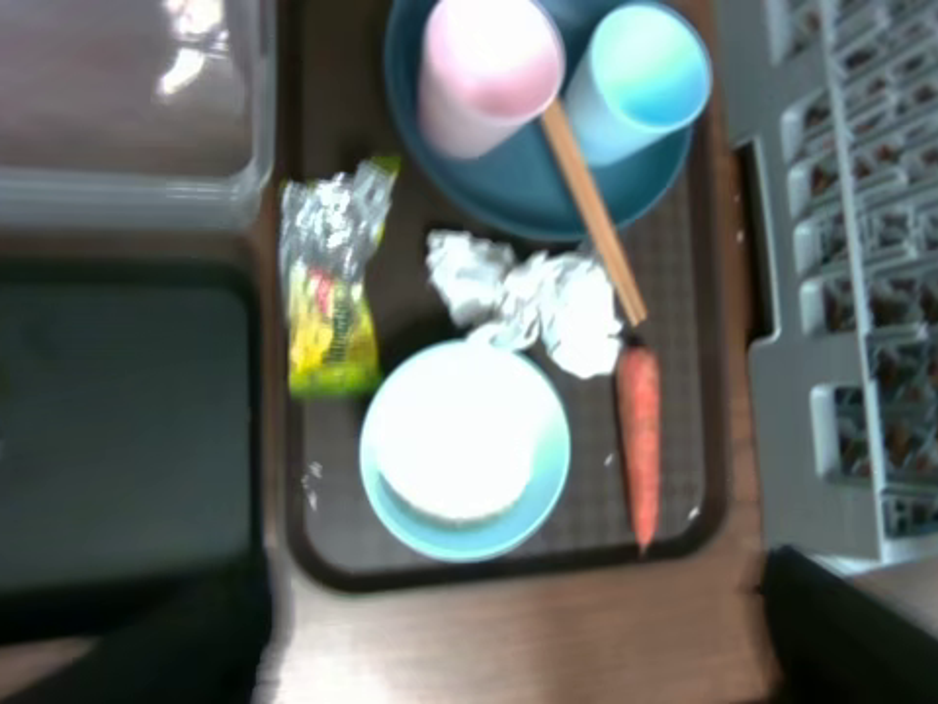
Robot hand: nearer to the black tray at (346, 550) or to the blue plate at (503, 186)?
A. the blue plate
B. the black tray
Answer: B.
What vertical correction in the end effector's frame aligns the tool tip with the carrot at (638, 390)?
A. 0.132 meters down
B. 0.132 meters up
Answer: A.
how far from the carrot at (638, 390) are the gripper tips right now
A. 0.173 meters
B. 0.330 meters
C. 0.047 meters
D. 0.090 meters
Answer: B.
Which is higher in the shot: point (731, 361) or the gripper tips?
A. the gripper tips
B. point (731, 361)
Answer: B.
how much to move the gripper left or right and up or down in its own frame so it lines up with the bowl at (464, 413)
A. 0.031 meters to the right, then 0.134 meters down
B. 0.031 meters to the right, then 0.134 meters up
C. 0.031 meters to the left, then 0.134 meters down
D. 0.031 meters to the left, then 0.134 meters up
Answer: C.
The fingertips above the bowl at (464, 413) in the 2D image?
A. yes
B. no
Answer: B.
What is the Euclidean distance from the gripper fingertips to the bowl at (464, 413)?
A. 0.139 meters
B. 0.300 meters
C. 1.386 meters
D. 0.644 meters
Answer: B.
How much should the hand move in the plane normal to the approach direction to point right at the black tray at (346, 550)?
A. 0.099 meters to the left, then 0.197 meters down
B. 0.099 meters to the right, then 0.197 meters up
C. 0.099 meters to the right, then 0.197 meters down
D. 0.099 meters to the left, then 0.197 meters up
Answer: A.
